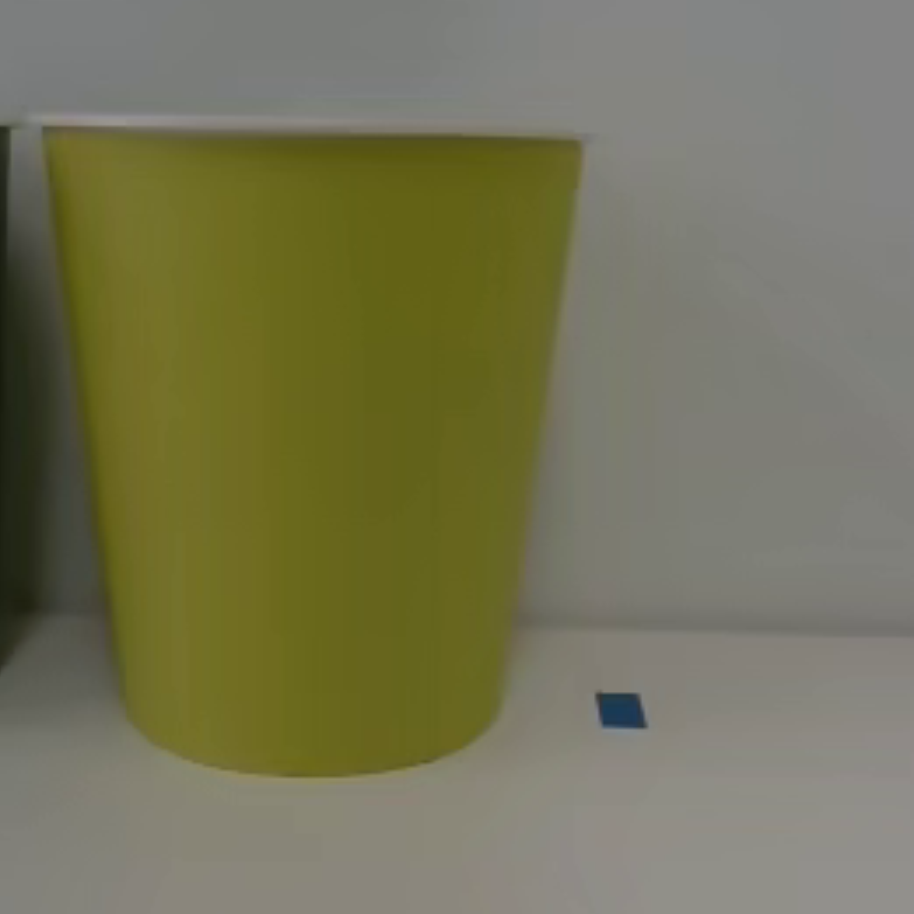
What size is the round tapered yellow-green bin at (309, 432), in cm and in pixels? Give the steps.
Actual size ≈ 22.5 cm
Opposite edges: (302, 772), (313, 132)
Apparent size = √((313 - 302)² + (772 - 132)²) = 640 px
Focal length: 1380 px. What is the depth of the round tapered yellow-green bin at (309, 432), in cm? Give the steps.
Distance from the camera = focal length · actual size / apparent size = 1380 · 22.5 / 640 = 48.5 cm
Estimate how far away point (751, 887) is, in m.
0.446
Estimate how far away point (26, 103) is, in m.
0.595
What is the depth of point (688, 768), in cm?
53.2
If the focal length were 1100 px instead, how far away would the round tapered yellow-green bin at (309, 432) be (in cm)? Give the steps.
Distance from the camera = focal length · actual size / apparent size = 1100 · 22.5 / 640 = 38.7 cm
